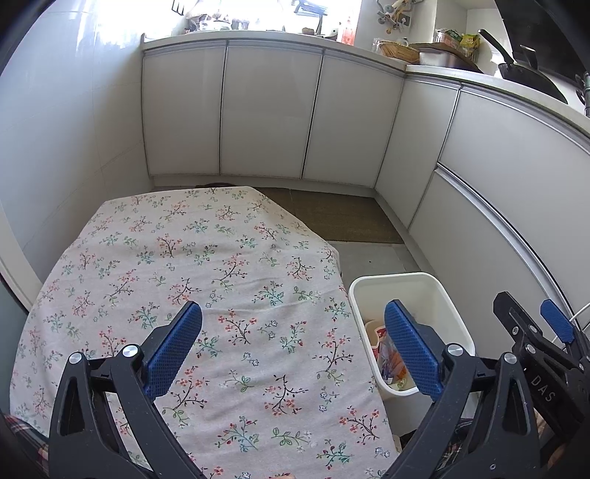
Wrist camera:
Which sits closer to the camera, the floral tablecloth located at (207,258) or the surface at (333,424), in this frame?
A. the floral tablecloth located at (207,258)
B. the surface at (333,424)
B
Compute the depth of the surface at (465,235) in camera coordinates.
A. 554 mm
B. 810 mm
A
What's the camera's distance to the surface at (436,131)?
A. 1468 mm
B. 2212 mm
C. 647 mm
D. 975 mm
C
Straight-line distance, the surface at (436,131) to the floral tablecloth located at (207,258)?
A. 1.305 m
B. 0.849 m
B
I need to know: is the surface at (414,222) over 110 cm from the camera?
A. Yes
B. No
B
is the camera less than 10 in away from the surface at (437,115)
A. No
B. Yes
A
